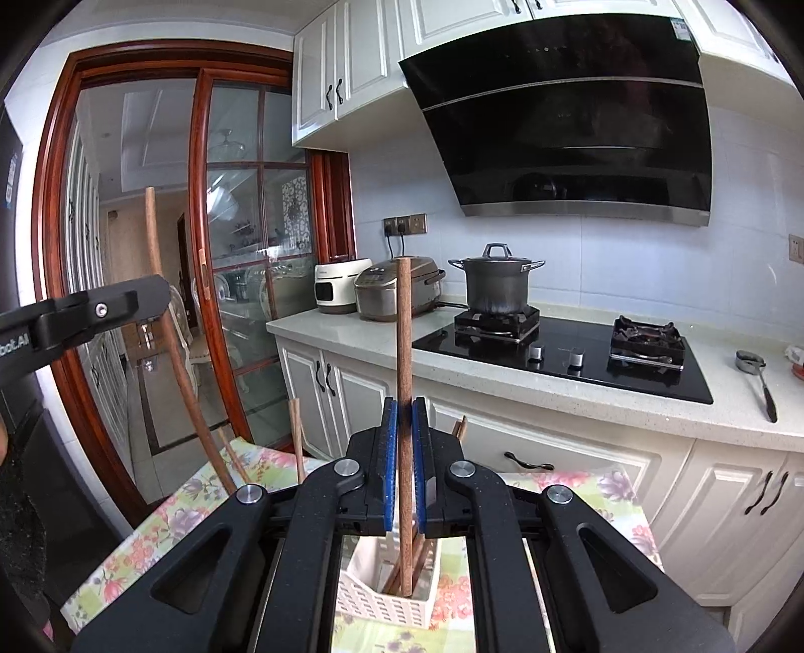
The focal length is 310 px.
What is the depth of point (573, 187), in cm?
78.5
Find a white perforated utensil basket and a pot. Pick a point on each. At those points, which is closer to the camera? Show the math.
White perforated utensil basket: pixel (372, 558), depth ≈ 26.3 cm
Pot: pixel (495, 280), depth ≈ 82.2 cm
Depths: 26.3 < 82.2
Closer: white perforated utensil basket
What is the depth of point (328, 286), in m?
1.29
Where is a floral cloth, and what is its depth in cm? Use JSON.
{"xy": [607, 491], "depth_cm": 38.6}
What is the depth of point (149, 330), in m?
4.26
